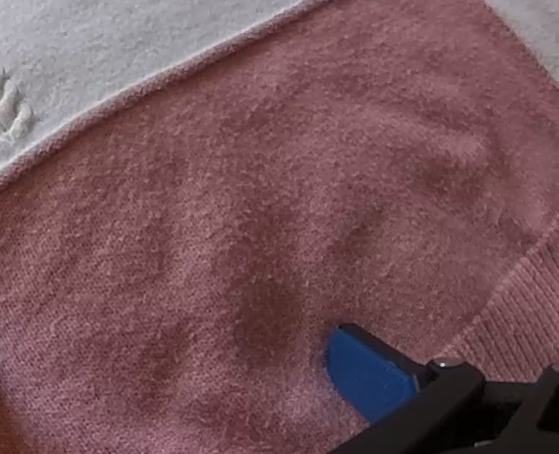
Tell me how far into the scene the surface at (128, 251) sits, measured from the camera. Roughly 0.141 metres.
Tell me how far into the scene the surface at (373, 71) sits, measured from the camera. Roughly 0.183 metres.
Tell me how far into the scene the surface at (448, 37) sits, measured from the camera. Roughly 0.199 metres.
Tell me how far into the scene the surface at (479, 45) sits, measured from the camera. Roughly 0.202 metres.
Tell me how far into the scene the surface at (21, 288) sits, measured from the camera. Roughly 0.131 metres.
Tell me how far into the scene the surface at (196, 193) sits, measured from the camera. Roughly 0.152 metres.
